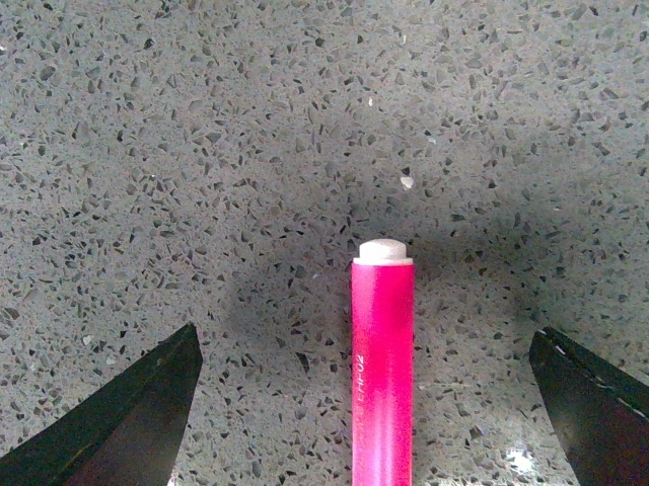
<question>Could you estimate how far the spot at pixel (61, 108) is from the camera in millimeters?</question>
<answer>116mm</answer>
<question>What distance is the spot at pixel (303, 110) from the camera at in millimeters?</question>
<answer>111mm</answer>
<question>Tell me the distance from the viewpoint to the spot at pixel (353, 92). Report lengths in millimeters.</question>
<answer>110mm</answer>
